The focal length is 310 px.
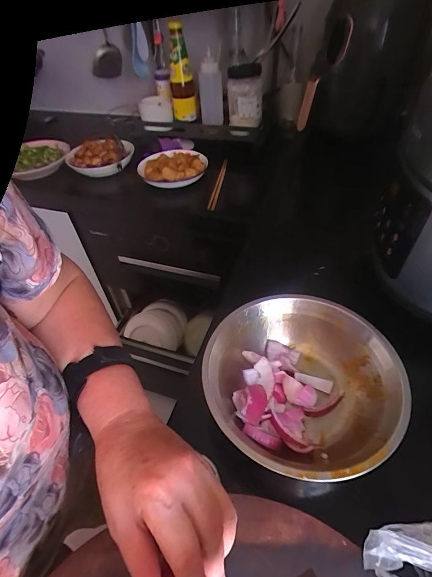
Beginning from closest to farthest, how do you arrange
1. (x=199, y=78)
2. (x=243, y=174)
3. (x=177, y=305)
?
(x=199, y=78)
(x=243, y=174)
(x=177, y=305)

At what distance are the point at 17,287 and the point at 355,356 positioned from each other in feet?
1.186

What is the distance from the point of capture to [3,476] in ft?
0.620

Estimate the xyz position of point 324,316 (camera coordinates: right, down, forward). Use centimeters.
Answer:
(13.7, 3.6, 39.7)

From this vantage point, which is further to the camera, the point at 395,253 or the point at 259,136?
the point at 259,136

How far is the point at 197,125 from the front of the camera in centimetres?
96.7

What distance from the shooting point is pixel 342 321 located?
38.5 centimetres

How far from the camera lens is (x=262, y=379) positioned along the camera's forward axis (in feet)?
1.223

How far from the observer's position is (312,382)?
383 millimetres

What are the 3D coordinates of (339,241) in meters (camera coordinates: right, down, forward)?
(0.409, -0.156, 1.041)

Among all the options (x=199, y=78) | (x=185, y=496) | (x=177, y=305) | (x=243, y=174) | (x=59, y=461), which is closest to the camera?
(x=185, y=496)

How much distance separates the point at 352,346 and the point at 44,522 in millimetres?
360

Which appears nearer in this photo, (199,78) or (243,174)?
(199,78)

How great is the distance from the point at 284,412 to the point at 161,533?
0.186 m

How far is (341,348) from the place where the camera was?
1.282ft

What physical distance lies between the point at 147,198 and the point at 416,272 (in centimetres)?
74.7

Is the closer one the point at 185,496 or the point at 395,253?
the point at 185,496

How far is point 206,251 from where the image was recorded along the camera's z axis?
0.951 meters

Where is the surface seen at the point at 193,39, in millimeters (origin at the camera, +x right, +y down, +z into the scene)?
(-62, -674, 853)

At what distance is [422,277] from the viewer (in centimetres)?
44.3

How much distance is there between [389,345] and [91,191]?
2.998ft

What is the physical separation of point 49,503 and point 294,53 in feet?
3.743

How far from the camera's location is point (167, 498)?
0.205 meters
